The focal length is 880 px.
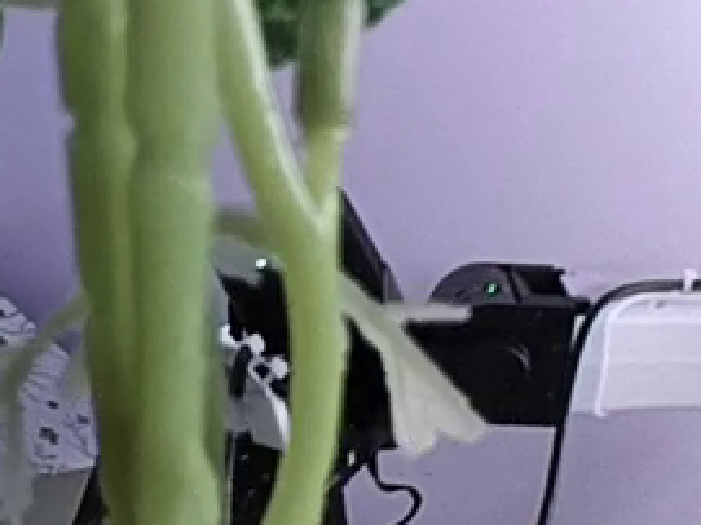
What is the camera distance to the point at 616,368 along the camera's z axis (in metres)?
0.383

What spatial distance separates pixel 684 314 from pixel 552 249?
290 mm

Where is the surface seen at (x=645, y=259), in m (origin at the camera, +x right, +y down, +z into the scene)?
(0.228, -0.002, 0.659)

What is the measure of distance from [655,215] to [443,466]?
0.260 metres

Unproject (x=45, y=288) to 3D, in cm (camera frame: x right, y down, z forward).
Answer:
(-27.7, 2.4, 77.0)

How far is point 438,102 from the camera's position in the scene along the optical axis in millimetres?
668

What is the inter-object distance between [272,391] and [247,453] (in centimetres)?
2.7

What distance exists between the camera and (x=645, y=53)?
25.01 inches

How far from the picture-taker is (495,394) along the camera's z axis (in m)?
0.371

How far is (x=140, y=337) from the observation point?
6.0 centimetres

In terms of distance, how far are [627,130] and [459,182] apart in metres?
0.136

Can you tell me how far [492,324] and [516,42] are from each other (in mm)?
342

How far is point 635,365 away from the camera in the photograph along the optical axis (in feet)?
1.258

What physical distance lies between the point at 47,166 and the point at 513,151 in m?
0.407

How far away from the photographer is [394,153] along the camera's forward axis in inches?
26.77

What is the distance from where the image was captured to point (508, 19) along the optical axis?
650mm

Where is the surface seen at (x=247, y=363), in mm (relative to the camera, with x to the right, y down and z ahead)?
(-41, 40, 346)

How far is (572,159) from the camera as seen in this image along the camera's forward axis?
25.87 inches
